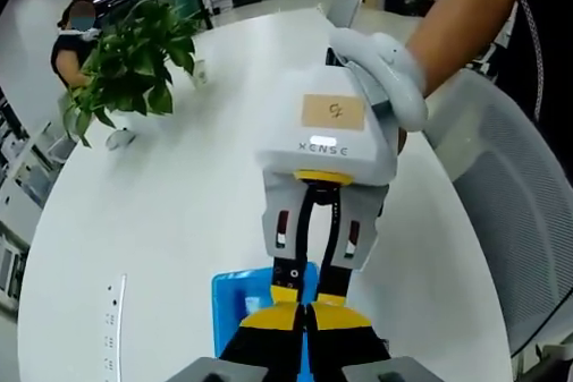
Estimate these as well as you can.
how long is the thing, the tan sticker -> 2.5 cm.
